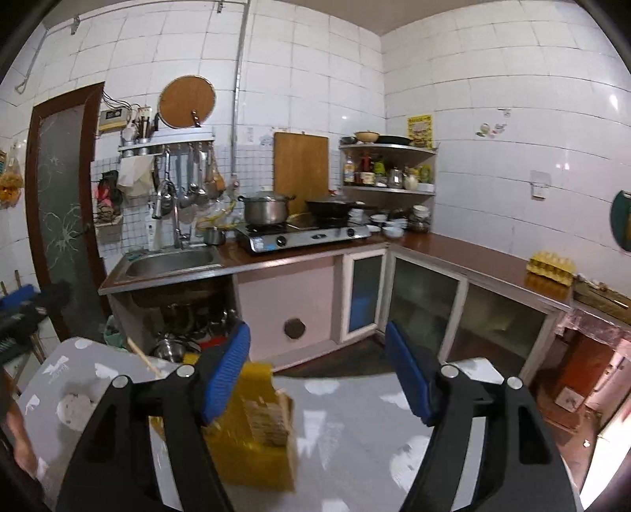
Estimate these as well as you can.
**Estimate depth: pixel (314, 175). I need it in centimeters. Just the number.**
166

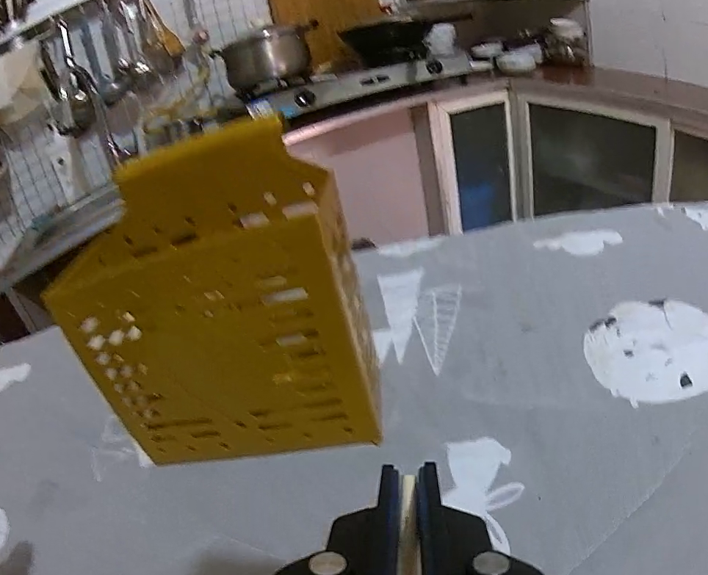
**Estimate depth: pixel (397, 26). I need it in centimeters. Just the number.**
119

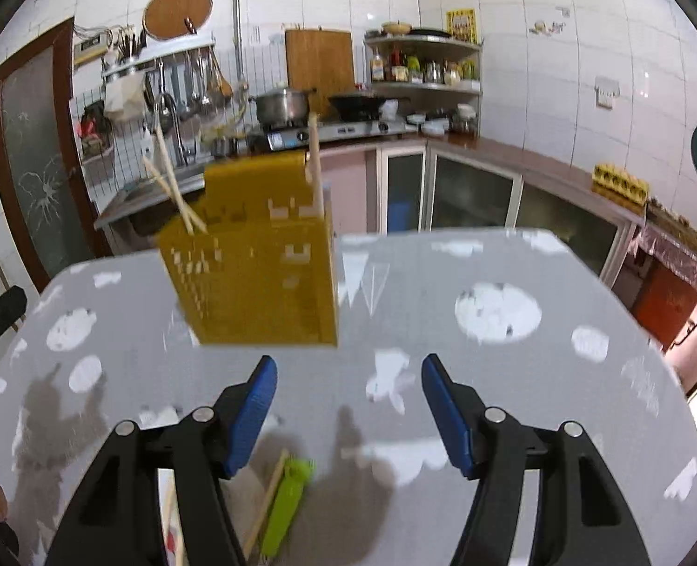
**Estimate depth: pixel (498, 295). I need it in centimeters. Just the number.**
31

